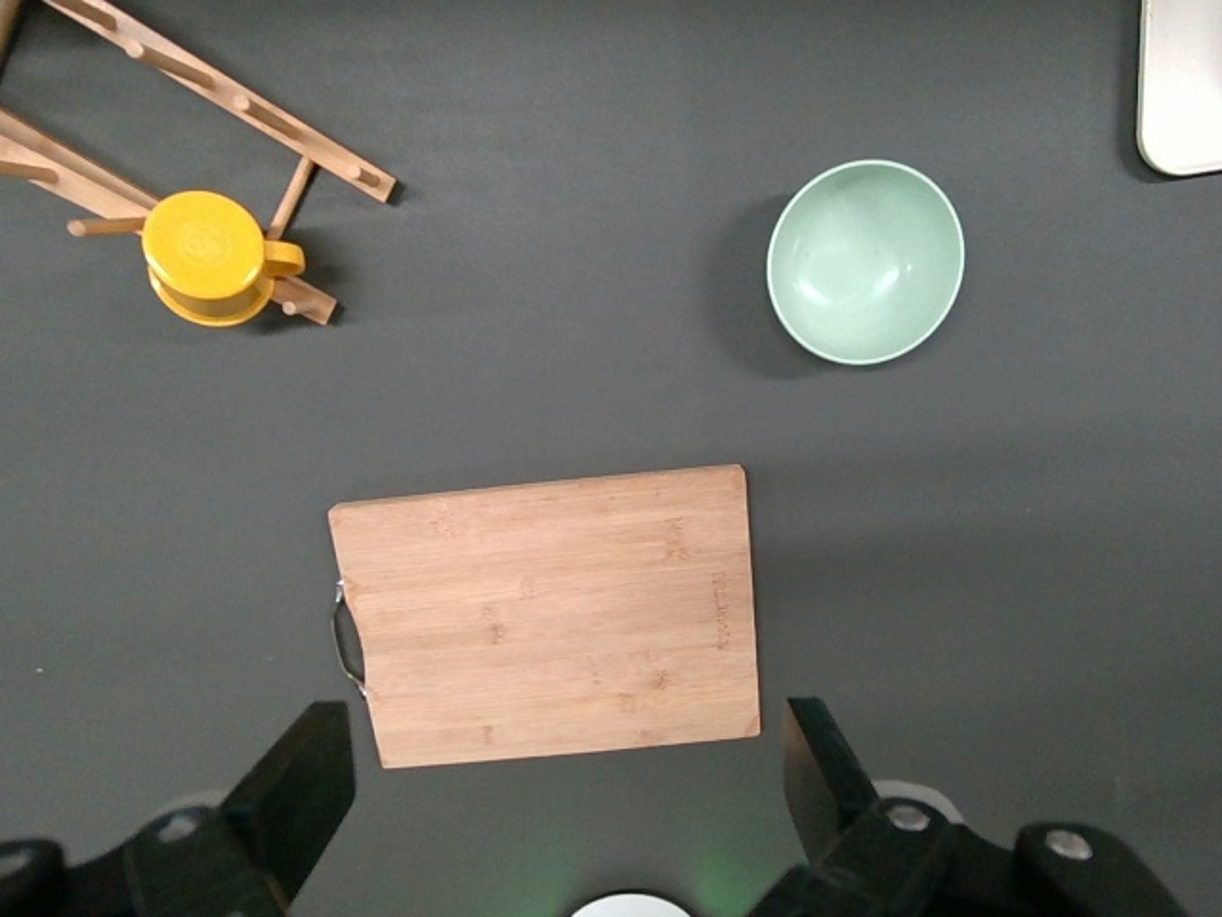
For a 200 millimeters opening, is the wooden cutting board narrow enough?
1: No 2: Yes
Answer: 1
